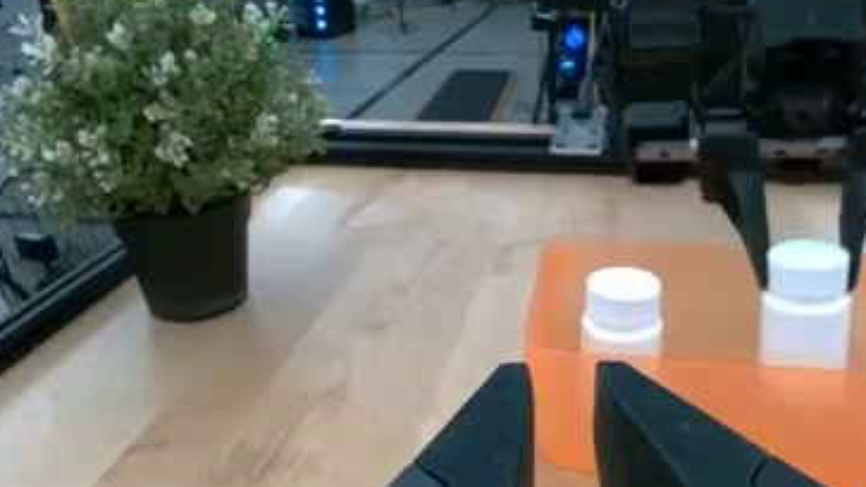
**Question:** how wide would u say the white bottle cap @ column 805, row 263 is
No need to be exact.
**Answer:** The width across the white bottle cap @ column 805, row 263 works out to 3 cm.

